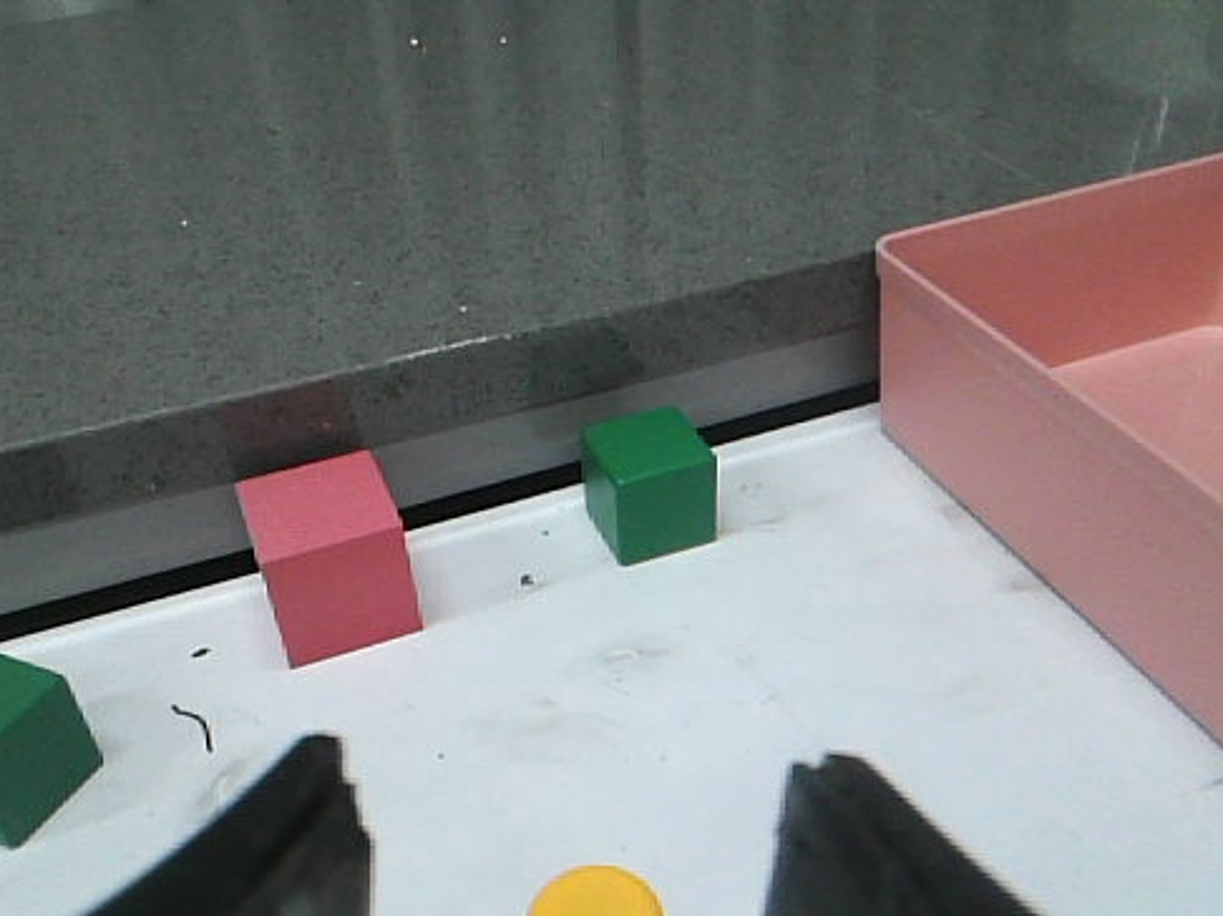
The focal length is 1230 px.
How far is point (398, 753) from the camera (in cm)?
48.8
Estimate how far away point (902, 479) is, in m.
0.60
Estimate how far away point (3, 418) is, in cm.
51.5
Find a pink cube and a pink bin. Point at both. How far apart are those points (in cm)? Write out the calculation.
Pink cube: pixel (323, 517), depth ≈ 50.8 cm
Pink bin: pixel (1138, 366), depth ≈ 66.6 cm
Difference across the image ≈ 41.3 cm
Depth difference = 66.6 - 50.8 = 15.8 cm
Distance = √(difference across the image² + depth difference²) = √(41.3² + 15.8²) = 44.2 cm
